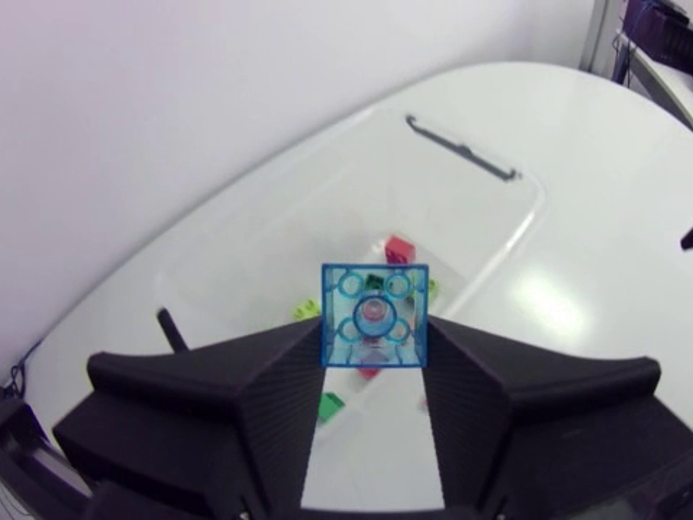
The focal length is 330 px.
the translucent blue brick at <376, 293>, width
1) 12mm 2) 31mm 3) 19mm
2)
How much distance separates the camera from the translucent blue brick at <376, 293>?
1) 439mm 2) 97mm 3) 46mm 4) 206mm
2)
